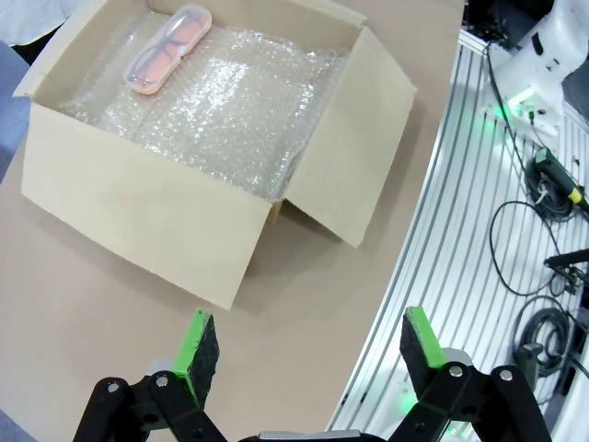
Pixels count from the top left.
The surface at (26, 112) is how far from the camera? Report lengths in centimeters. Roughly 125.2 centimeters.
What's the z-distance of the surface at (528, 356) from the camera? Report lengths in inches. Roughly 19.3 inches from the viewpoint.
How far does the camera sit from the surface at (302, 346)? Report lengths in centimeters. About 38.2 centimeters from the camera.
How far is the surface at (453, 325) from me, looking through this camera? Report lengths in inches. Roughly 21.5 inches from the viewpoint.
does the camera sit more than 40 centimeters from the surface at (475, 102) Yep
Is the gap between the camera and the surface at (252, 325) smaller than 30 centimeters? Nope
